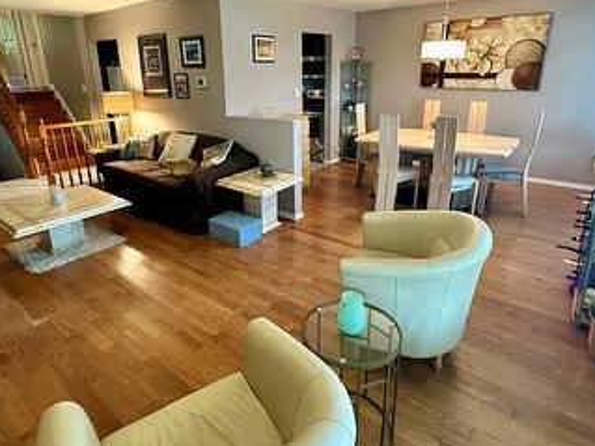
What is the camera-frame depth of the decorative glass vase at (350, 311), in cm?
151.7
